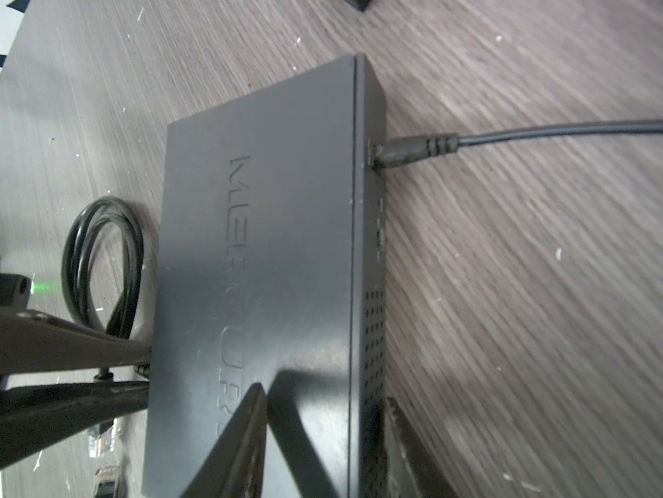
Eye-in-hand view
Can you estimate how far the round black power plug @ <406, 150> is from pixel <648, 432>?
9.5 centimetres
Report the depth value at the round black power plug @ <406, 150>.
9.0 centimetres
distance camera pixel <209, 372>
10.7 centimetres
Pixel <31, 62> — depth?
32.0 centimetres
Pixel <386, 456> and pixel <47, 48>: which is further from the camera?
pixel <47, 48>
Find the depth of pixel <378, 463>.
8.7 centimetres
